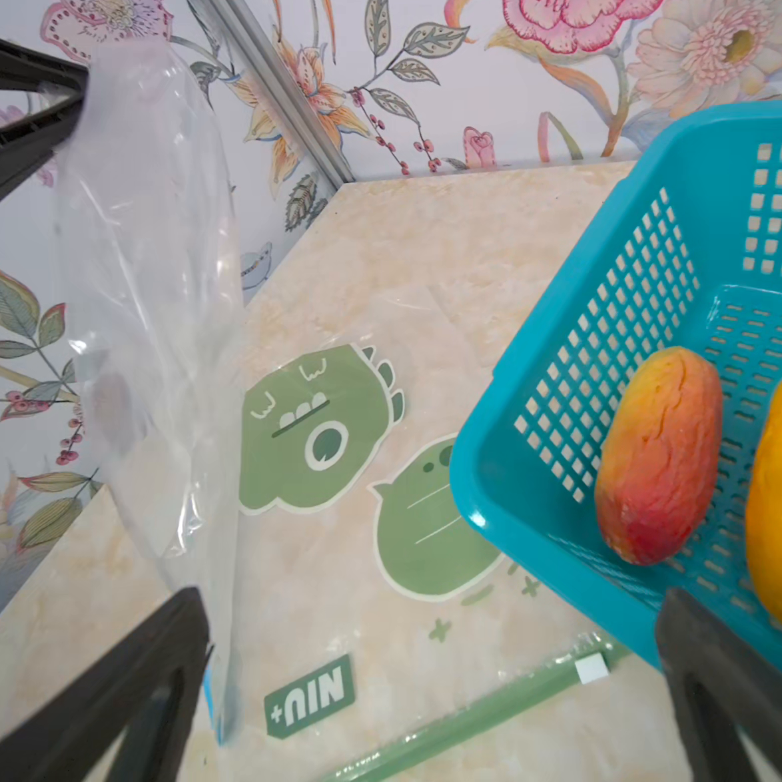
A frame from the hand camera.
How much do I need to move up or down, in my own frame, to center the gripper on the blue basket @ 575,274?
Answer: Target offset 0.9 inches up.
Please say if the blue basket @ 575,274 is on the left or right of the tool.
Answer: Right, that's it.
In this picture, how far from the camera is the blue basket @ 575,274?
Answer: Roughly 9.4 inches from the viewpoint.
